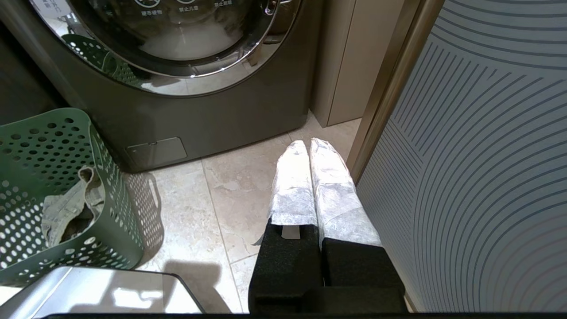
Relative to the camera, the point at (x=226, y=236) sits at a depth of 0.84 m.
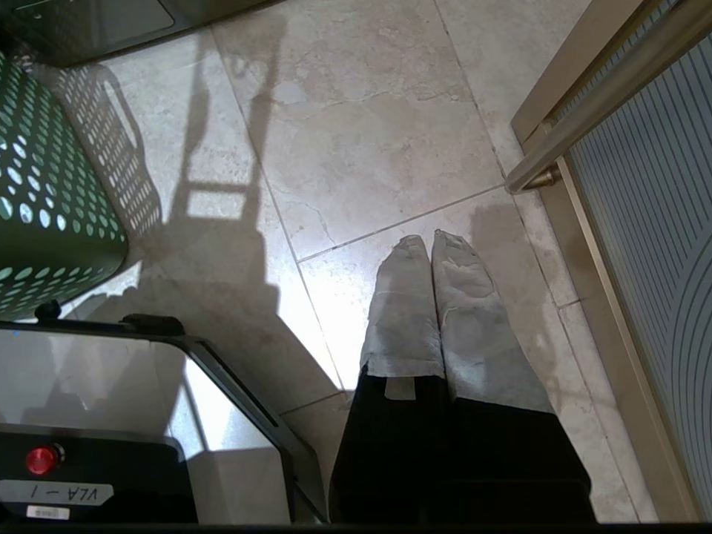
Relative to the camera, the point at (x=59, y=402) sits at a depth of 0.47 m.
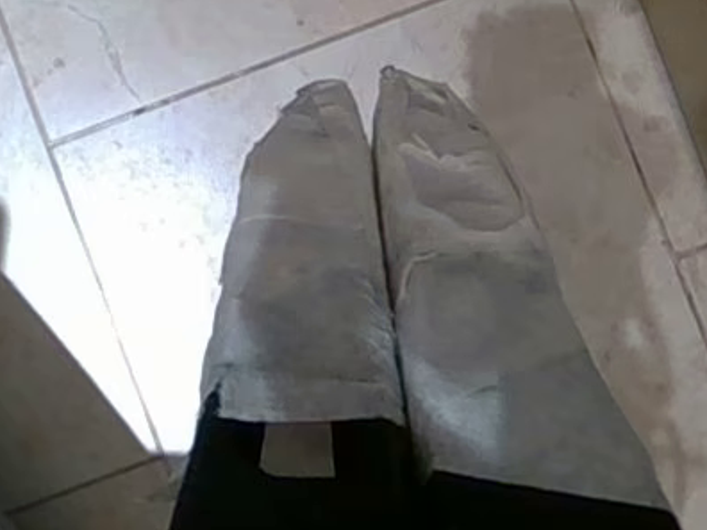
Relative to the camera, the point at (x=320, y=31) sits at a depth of 0.69 m.
